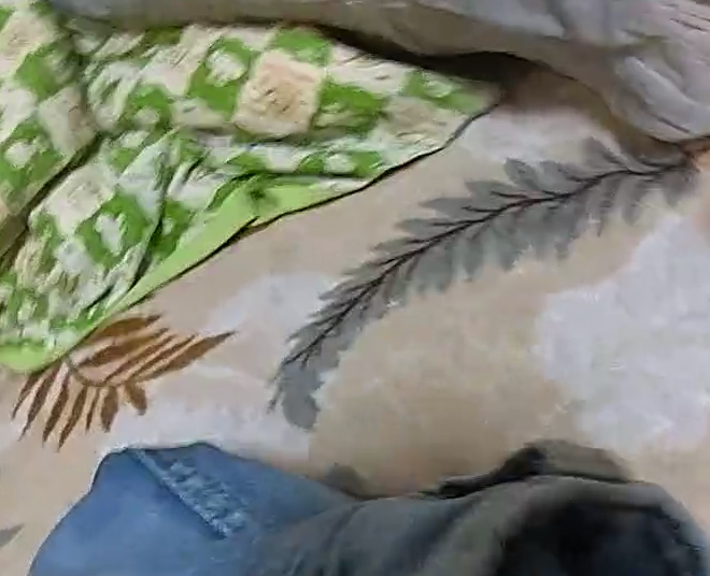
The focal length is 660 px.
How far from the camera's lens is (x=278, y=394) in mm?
283

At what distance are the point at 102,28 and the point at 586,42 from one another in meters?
0.307

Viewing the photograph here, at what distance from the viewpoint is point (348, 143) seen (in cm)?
36.1

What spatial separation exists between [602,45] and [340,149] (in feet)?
0.510

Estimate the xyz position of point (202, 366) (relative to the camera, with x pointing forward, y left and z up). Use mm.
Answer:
(316, 74, -37)

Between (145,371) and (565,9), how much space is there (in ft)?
0.874

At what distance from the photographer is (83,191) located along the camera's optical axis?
378mm

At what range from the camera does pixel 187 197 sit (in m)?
0.370

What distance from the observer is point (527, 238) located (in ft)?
0.921

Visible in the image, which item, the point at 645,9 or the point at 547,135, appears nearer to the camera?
the point at 645,9

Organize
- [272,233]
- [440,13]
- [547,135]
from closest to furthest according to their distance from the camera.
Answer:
[440,13]
[547,135]
[272,233]

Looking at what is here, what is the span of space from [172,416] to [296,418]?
0.070 metres

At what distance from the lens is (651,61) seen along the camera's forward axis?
245 millimetres

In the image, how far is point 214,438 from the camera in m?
0.282

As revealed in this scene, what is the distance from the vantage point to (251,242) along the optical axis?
362 millimetres

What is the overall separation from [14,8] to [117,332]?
0.818ft

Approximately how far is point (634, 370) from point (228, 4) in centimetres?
27.5

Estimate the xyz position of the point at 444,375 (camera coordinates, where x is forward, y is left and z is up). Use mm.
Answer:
(255, -35, -33)

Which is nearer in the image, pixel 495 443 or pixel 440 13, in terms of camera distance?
pixel 495 443

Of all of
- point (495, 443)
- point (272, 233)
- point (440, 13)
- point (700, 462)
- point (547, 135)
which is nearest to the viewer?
point (700, 462)

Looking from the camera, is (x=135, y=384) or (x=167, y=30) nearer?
(x=135, y=384)

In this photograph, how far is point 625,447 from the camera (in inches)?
8.17

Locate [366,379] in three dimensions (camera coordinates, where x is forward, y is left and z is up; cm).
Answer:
(26.9, -0.5, -3.8)
